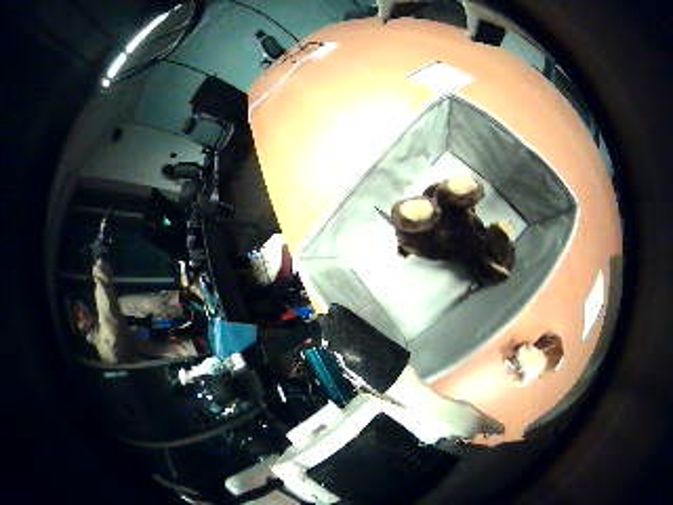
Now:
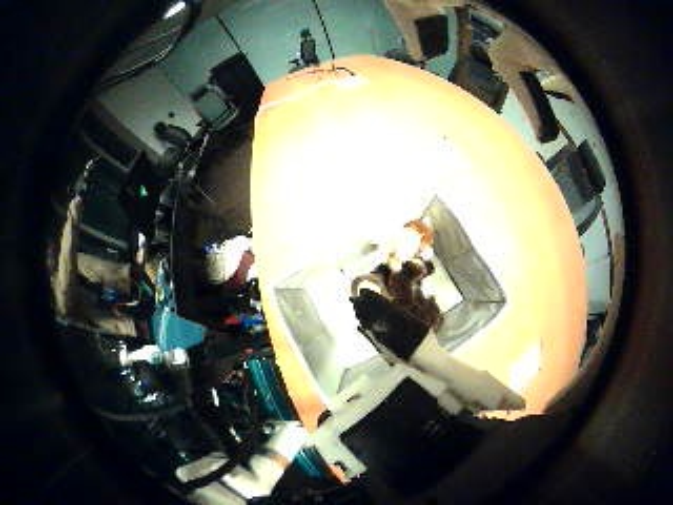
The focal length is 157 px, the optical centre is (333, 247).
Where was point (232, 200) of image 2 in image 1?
[260, 205]
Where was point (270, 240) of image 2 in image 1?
[295, 221]
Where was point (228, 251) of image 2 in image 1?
[268, 251]
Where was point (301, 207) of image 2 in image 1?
[316, 176]
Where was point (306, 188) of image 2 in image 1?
[315, 157]
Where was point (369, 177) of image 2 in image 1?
[376, 121]
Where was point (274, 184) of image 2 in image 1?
[284, 167]
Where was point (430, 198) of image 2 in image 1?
[446, 101]
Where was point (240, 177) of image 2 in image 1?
[260, 183]
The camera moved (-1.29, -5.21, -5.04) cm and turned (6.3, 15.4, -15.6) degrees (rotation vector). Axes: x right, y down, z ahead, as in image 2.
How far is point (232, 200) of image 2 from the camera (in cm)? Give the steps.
Match in image 1: (260, 205)
Lens distortion: too large to triangulate
Estimated depth ≈ 171.2 cm
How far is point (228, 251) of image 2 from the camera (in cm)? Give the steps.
Match in image 1: (268, 251)
Lens distortion: too large to triangulate
Estimated depth ≈ 101.0 cm
